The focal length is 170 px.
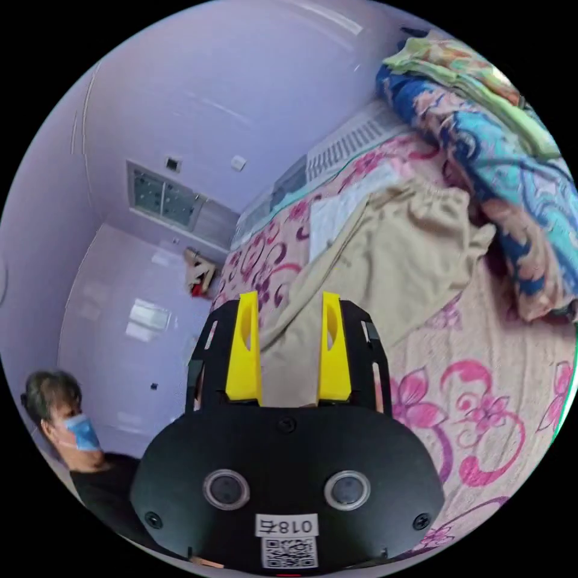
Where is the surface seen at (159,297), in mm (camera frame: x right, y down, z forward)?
(-1943, 57, 2055)

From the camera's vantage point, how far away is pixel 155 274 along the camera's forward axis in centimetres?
204.1

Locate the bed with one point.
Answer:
(481, 385)

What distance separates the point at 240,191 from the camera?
1.166 m

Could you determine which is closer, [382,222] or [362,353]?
[362,353]

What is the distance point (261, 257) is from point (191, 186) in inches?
44.39

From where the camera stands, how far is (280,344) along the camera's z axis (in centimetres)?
41.8

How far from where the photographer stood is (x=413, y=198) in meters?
0.238

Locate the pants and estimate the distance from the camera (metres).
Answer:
(391, 253), 0.245 metres

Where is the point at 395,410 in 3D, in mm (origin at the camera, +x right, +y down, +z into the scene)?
(143, 160, 173)

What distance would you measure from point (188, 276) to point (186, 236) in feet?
2.064

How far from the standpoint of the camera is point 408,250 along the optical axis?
0.732 ft

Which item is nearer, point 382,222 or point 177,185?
point 382,222

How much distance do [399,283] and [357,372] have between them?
212mm

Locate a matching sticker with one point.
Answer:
[286,525]

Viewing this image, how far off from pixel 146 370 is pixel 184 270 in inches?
63.98

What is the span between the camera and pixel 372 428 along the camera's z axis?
41mm

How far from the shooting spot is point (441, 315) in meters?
0.178

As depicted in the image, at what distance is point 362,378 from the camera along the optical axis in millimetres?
64

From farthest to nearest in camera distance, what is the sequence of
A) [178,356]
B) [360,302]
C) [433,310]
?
[178,356] > [360,302] > [433,310]
